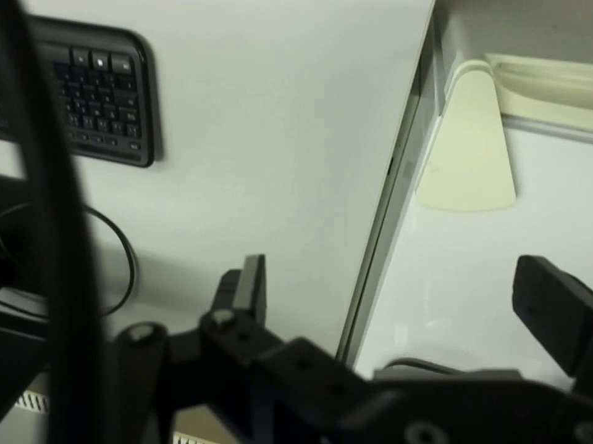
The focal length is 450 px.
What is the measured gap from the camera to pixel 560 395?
0.298 feet

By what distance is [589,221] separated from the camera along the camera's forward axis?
1.250ft

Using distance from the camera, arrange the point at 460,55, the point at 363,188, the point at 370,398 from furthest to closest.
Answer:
the point at 363,188
the point at 460,55
the point at 370,398

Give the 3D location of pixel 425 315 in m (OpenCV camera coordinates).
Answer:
(0.136, 0.099, 0.473)

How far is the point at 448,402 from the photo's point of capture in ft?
0.289

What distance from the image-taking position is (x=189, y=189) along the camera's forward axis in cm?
61.7

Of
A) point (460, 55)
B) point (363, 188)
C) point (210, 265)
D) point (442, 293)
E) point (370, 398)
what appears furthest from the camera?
point (210, 265)

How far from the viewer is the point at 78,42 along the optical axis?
20.19 inches

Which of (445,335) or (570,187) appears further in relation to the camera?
(445,335)

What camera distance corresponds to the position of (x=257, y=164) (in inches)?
22.49

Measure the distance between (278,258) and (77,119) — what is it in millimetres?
314

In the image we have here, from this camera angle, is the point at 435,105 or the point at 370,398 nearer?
the point at 370,398

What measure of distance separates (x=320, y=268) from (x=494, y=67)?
371 millimetres

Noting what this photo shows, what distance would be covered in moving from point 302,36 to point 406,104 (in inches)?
5.13

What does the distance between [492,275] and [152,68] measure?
0.434 metres

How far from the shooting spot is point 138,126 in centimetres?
55.1

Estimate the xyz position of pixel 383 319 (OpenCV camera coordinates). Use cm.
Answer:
(9.5, 10.6, 49.2)

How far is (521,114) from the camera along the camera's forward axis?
0.344m

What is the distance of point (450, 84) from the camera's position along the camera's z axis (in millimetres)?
344

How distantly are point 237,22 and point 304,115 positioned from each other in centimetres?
12.0

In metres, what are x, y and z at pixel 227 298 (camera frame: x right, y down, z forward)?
(-0.020, 0.022, 0.130)

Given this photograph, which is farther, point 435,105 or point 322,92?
point 322,92

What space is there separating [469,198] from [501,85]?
97mm
